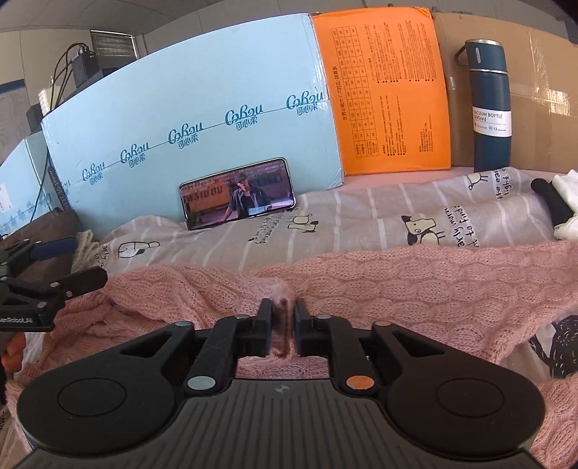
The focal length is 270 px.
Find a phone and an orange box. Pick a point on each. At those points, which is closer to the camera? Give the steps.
Phone: at (255, 189), depth ≈ 37.7 cm
Orange box: at (382, 59), depth ≈ 32.8 cm
Comparison: 32.8 < 37.7
Closer: orange box
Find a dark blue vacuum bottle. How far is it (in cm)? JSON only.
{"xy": [490, 122], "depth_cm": 26.9}
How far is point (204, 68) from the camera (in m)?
0.30
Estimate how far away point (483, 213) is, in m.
0.21
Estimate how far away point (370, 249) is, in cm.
23.1
